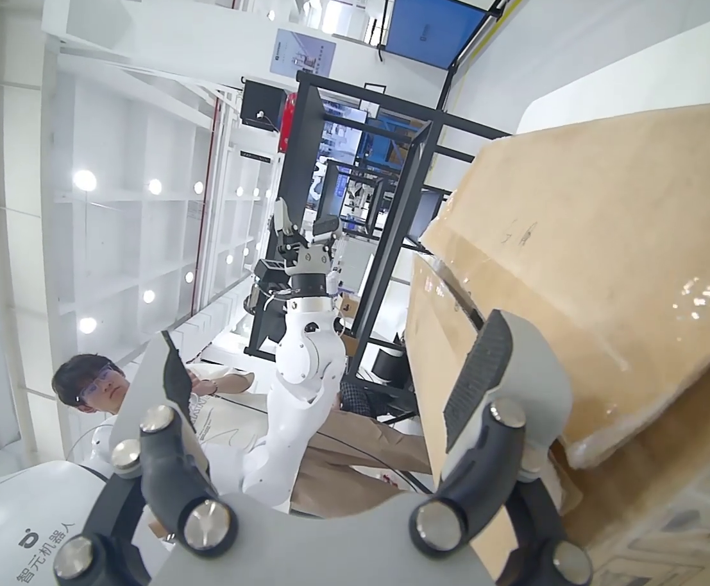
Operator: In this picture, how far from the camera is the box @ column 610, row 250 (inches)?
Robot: 4.8
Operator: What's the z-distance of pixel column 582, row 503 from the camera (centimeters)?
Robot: 11.5
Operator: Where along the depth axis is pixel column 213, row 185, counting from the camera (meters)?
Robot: 5.556
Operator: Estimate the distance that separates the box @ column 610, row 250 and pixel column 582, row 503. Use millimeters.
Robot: 97
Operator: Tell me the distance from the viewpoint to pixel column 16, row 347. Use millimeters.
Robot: 3260
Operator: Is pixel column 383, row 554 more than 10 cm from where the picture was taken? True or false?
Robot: False.
